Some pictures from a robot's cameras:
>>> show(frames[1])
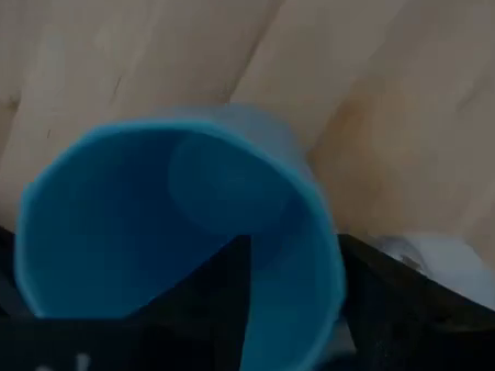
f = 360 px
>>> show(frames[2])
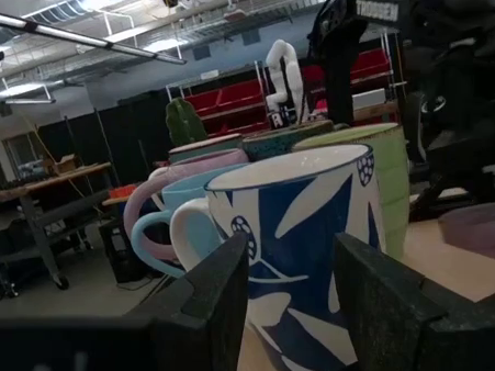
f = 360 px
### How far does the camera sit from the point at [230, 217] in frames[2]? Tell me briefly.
It's 0.153 meters away.

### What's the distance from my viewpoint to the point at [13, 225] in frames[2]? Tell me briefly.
That's 3.641 meters.

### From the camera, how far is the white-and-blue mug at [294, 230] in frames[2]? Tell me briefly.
I'd say 0.142 meters.

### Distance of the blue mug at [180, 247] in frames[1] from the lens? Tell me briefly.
It's 0.154 meters away.

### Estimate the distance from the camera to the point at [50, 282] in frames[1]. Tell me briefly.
About 0.092 meters.

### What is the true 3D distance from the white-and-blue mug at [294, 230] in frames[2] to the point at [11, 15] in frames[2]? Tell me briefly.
About 4.573 meters apart.

